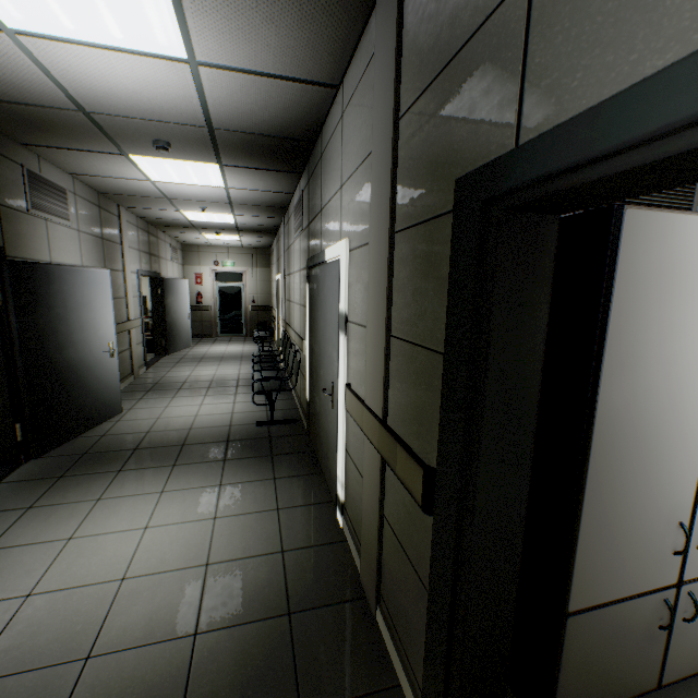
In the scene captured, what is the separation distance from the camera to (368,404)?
2.01 meters

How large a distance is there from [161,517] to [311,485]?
4.13 feet

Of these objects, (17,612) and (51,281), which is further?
(51,281)

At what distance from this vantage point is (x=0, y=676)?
1659 millimetres

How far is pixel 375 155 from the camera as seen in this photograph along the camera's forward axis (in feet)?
5.86

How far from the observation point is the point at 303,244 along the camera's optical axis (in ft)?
15.0

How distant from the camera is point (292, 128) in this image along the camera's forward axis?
3.19 metres

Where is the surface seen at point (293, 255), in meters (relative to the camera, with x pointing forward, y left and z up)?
(5.71, 0.90, 1.53)

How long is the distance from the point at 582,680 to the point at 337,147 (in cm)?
333

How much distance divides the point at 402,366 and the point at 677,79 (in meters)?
1.20

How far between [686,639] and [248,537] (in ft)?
8.23

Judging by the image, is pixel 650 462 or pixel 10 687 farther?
pixel 10 687

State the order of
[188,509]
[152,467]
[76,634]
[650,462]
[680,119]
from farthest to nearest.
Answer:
[152,467] > [188,509] > [76,634] > [650,462] > [680,119]

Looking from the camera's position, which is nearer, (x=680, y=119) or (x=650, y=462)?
(x=680, y=119)

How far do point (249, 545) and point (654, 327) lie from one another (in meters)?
2.68

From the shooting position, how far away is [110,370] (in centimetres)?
478

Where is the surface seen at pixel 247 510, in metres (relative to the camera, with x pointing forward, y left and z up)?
(2.93, 0.86, -1.36)

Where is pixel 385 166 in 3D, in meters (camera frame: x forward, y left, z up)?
(1.66, -0.17, 0.87)

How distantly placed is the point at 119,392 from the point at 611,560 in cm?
562

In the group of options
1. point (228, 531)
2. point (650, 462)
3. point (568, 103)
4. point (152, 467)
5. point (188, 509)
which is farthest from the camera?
point (152, 467)

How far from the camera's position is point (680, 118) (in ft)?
1.71

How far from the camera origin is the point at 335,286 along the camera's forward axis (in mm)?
2740

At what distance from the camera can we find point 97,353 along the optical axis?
4523mm
